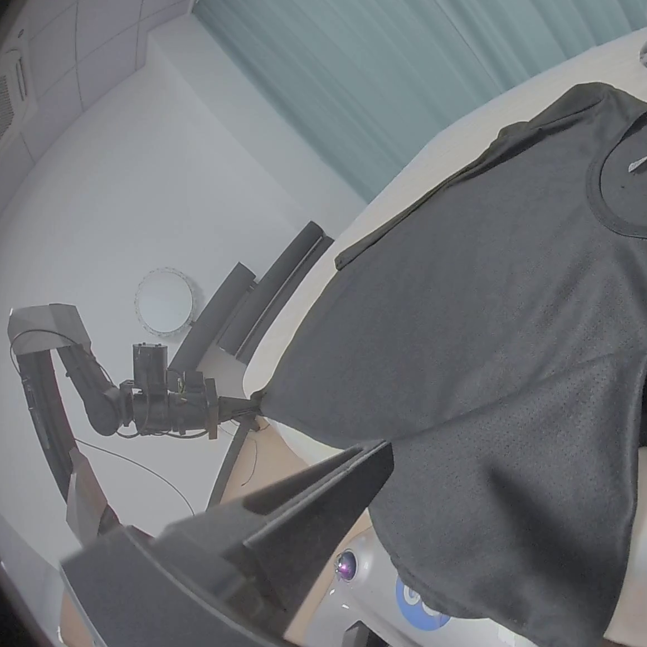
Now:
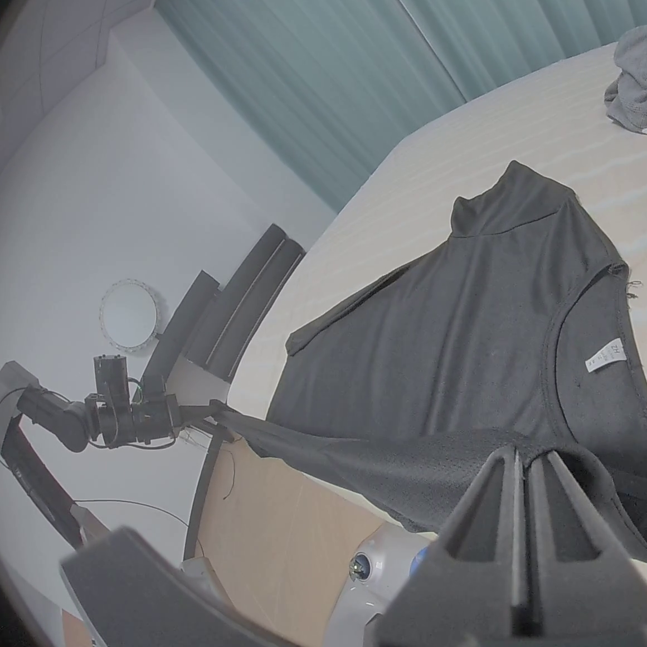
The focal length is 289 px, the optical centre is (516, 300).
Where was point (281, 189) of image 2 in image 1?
[319, 187]
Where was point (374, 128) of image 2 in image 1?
[409, 126]
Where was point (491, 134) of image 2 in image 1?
[523, 106]
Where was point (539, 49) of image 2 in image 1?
[573, 38]
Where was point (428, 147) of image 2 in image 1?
[459, 132]
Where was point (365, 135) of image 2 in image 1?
[400, 133]
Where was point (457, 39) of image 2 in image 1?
[489, 33]
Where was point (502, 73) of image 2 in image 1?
[535, 66]
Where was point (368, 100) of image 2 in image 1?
[403, 97]
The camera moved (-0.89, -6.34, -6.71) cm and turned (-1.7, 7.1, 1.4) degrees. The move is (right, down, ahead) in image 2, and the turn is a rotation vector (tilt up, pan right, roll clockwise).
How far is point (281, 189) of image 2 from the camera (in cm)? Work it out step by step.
In image 1: (319, 187)
Lens distortion: too large to triangulate
Depth ~ 186.1 cm
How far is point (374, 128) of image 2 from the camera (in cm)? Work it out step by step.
In image 1: (409, 126)
Lens distortion: too large to triangulate
Depth ~ 165.9 cm
